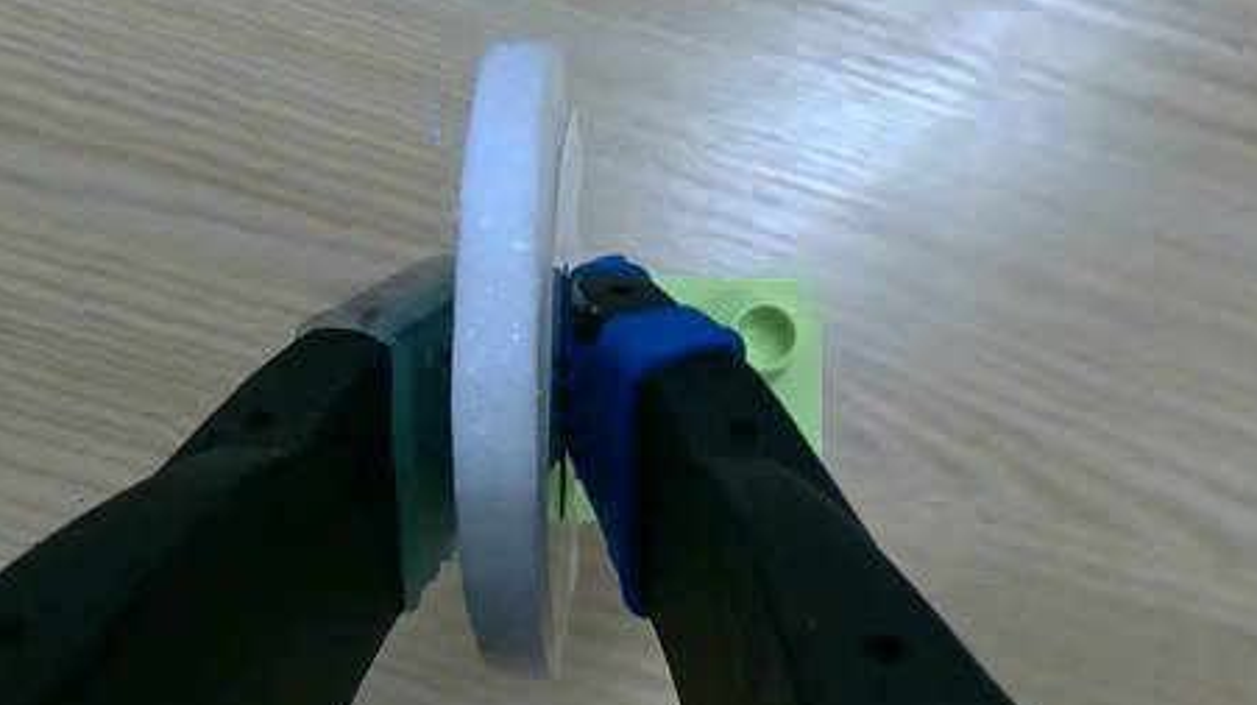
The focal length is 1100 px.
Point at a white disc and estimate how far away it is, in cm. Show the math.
Position in the image: (522, 151)
Edge pixels: (512, 670), (517, 45)
Size in pixels = √((517 − 512)² + (670 − 45)²) = 625 px
Real size ≈ 6.0 cm
Depth = focal length × real size ÷ size in pixels = 1100 × 6.0 ÷ 625 = 10.6 cm
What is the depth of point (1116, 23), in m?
0.245
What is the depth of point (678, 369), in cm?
10.1
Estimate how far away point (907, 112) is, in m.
0.238
